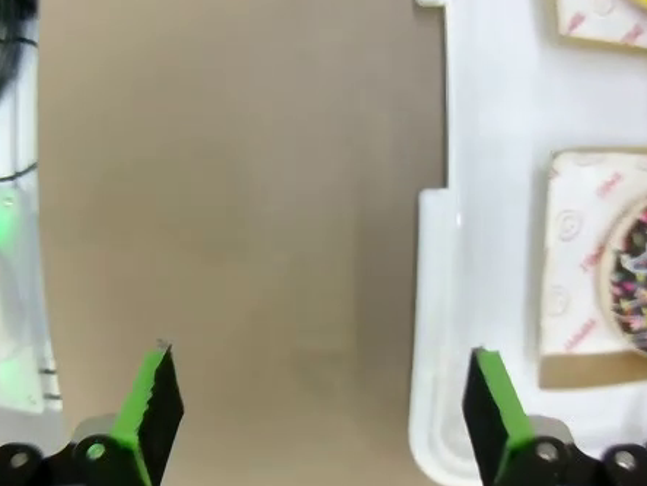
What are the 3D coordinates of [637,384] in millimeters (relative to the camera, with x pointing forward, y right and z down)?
(293, 205, 94)

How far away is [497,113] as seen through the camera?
0.278 meters

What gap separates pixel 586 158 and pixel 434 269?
0.104m

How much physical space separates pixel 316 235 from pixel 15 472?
228 mm

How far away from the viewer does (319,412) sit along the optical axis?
32.1 centimetres

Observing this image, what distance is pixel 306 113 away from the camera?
0.292 metres

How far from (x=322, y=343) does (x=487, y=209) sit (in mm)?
124

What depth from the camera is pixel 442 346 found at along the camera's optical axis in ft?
0.937

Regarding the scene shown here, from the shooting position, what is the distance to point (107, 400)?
0.329 metres

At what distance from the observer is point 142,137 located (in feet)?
0.982

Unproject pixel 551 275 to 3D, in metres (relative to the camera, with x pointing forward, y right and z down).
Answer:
(0.286, 0.132, 0.019)

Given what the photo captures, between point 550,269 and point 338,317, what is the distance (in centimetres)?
12.7

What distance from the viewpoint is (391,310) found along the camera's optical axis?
30.8cm

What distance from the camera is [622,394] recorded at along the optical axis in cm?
29.5

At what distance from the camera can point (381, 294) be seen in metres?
0.306

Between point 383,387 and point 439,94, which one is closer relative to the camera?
point 439,94

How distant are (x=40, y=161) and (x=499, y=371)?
30.1cm

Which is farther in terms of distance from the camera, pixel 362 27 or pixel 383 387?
pixel 383 387

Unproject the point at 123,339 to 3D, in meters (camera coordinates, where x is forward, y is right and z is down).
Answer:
(0.321, -0.129, 0.063)

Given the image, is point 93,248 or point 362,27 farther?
point 93,248

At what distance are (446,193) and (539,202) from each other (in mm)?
62
